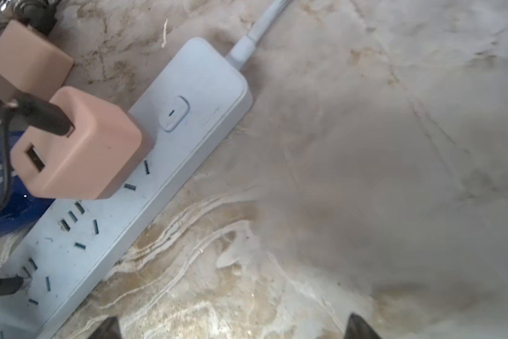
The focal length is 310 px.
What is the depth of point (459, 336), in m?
0.147
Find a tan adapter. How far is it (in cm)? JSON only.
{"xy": [30, 65], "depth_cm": 19.1}
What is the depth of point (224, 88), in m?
0.157
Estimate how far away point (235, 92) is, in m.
0.155
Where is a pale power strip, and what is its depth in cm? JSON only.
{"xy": [195, 102], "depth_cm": 16.0}
